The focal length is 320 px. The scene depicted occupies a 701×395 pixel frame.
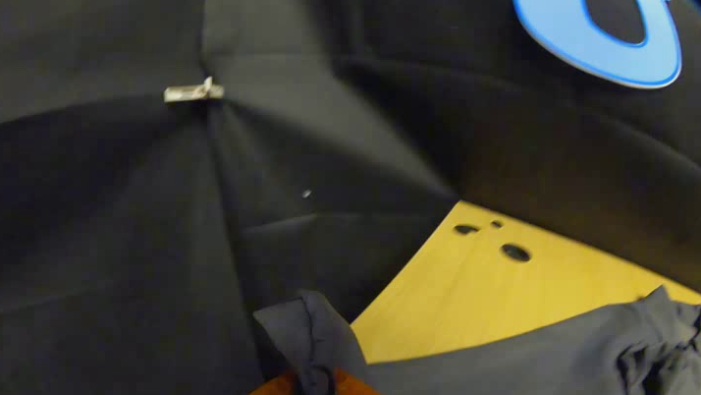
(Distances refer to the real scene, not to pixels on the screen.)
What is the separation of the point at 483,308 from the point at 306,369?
291mm

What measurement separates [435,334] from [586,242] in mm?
437

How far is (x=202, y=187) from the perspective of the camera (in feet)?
1.67

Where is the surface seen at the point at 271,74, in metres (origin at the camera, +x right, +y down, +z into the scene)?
(-0.136, -0.258, 0.521)

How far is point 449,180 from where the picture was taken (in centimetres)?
62.2

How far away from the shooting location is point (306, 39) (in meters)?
0.52

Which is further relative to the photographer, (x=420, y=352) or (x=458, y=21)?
(x=458, y=21)

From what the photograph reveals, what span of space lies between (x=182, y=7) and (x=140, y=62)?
147 mm

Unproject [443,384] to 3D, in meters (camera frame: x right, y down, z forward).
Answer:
(0.089, 0.184, 0.225)

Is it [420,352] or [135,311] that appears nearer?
[420,352]

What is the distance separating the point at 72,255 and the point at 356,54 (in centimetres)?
60.9

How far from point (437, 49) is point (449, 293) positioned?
16.21 inches

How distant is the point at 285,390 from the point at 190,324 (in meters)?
0.50

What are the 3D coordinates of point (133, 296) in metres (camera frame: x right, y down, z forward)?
(-0.364, 0.181, 0.412)

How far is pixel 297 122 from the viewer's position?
557mm

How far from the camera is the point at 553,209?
50.9cm

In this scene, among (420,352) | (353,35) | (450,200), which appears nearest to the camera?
(420,352)

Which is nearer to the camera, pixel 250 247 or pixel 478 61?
pixel 478 61

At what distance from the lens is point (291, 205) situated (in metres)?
0.61

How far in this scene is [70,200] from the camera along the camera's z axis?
1.078ft

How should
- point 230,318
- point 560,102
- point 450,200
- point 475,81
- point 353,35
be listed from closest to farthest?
point 560,102 < point 475,81 < point 353,35 < point 230,318 < point 450,200

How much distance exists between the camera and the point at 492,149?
51.4cm

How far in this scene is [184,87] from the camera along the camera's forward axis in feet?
1.50
